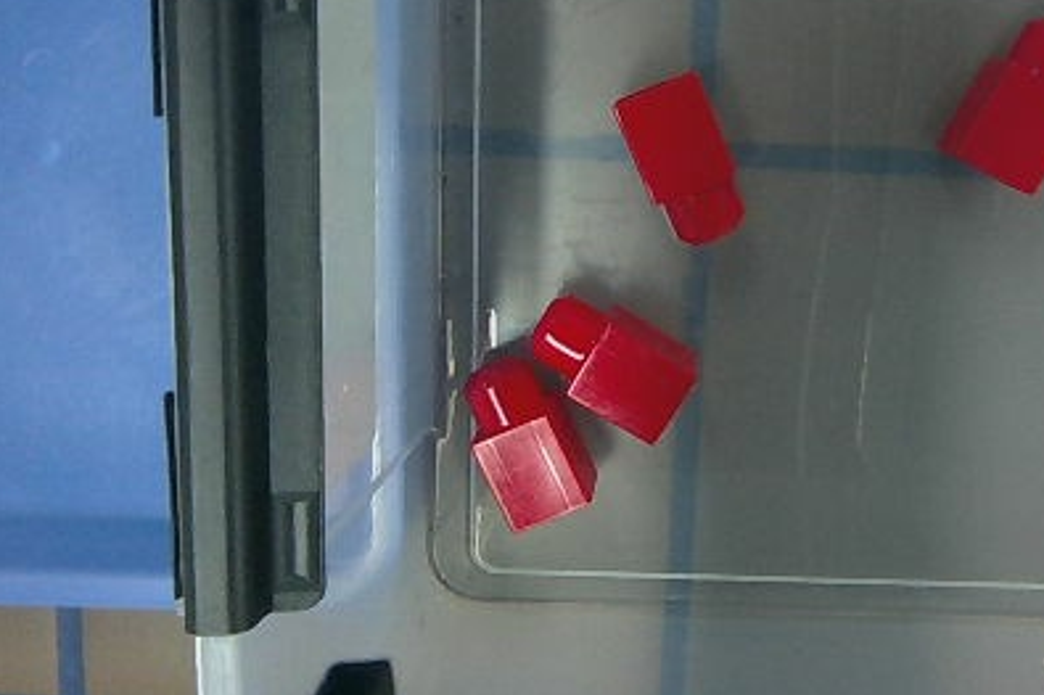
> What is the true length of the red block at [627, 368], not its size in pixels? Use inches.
Around 2.2 inches long.
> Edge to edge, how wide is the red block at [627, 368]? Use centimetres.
The red block at [627, 368]: about 3.5 centimetres.
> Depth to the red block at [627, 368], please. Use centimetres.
42.1 centimetres.
